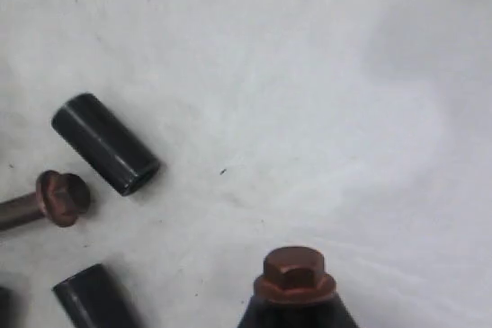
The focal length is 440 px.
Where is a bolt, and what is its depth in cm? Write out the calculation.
Pixel: (60, 198)
Endpoints: (6, 201), (90, 196)
Size in the image = √((90 - 6)² + (201 - 196)²) = 84 px
Actual size ≈ 2.9 cm
Distance from the camera = focal length · actual size / size in the image = 440 · 2.9 / 84 = 15.2 cm
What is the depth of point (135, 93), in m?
0.16
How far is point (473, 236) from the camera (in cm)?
17.5
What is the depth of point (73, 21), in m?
0.16
